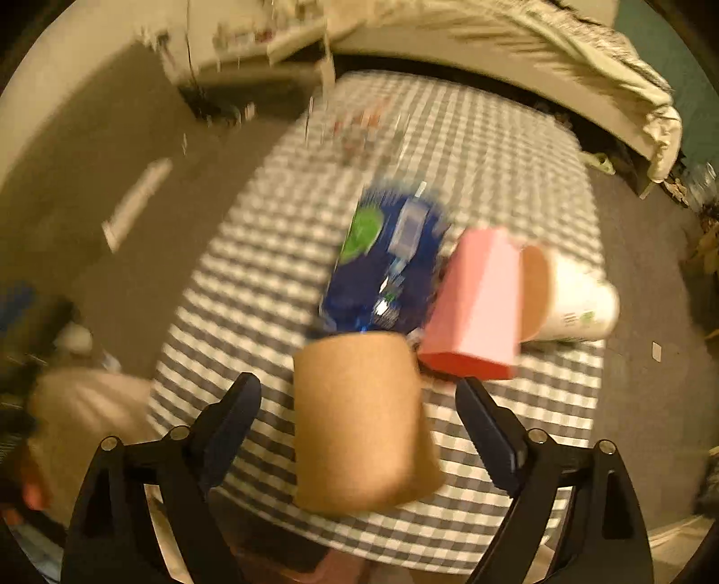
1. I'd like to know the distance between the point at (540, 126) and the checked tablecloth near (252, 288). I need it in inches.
About 17.7 in.
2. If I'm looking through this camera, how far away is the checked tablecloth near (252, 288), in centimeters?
About 22.9 cm.
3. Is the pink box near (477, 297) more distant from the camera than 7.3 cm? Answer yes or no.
Yes.
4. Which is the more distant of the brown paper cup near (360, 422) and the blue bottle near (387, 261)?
The blue bottle lies farther out.
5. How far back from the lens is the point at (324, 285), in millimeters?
Looks like 224 mm.
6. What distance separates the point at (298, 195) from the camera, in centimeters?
26.0 cm from the camera.
